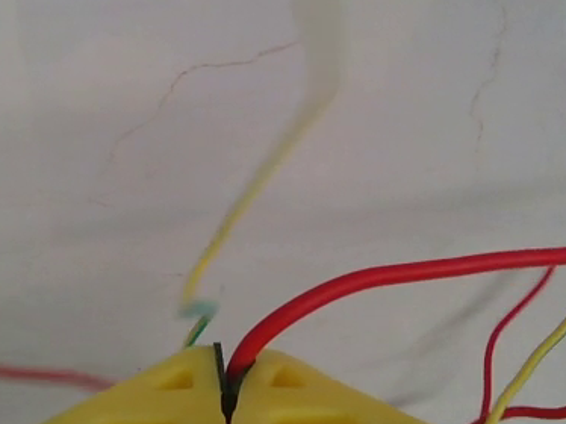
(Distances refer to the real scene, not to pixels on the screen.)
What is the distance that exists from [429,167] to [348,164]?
0.133 ft

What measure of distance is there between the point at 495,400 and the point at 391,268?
62mm

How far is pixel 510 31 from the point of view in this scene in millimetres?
370

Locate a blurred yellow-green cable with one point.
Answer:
[265,179]

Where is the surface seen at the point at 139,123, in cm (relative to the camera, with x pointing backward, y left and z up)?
(-27.2, 6.7, 4.1)

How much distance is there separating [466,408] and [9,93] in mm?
236

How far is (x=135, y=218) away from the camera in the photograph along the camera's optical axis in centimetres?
24.6

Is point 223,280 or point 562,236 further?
point 562,236

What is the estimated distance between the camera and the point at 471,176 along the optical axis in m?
0.30

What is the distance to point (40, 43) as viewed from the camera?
0.932 feet

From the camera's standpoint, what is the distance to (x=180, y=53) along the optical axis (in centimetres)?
30.1

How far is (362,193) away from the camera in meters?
0.28

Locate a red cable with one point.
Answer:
(416, 273)

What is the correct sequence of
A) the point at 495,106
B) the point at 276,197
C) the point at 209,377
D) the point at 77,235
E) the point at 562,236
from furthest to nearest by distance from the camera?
1. the point at 495,106
2. the point at 562,236
3. the point at 276,197
4. the point at 77,235
5. the point at 209,377

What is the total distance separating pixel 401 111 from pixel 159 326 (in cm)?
16.9

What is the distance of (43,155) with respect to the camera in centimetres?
25.1

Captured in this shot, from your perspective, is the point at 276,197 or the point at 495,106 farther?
the point at 495,106

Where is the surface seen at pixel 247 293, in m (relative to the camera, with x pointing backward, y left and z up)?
(-0.240, 0.015, -0.032)

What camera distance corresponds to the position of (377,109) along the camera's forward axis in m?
0.31
